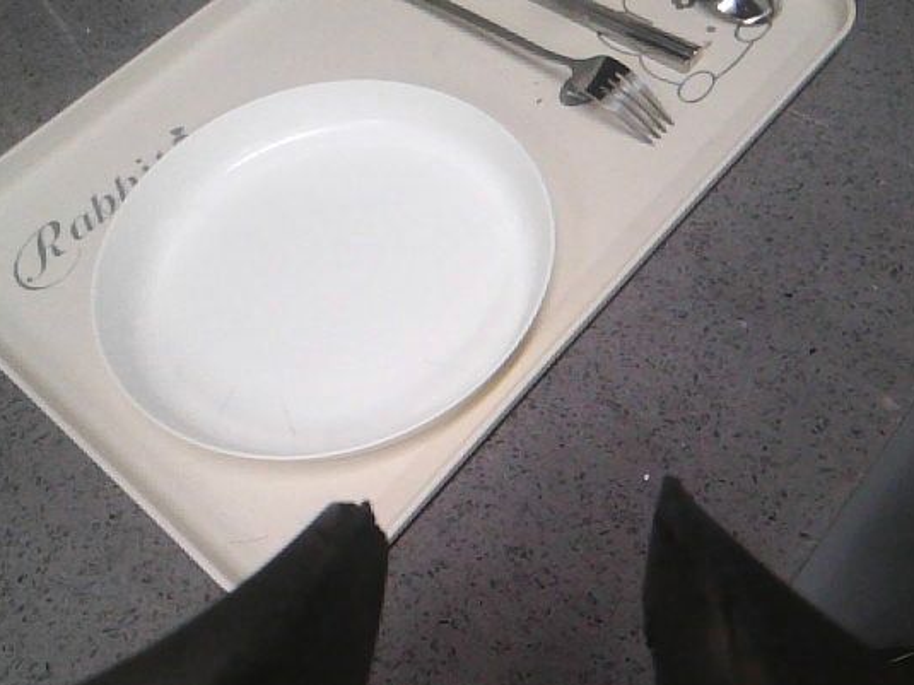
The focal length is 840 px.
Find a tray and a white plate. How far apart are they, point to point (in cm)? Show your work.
Tray: pixel (41, 205), depth ≈ 38.4 cm
White plate: pixel (330, 263), depth ≈ 35.1 cm
Offset in the image plane ≈ 14.1 cm
Depth offset = 38.4 - 35.1 = 3.3 cm
Distance = √(offset in the image plane² + depth offset²) = √(14.1² + 3.3²) = 14.5 cm
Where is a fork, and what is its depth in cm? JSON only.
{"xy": [603, 81], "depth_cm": 37.8}
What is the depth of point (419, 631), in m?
0.278
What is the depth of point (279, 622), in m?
0.083
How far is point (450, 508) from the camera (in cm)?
29.8
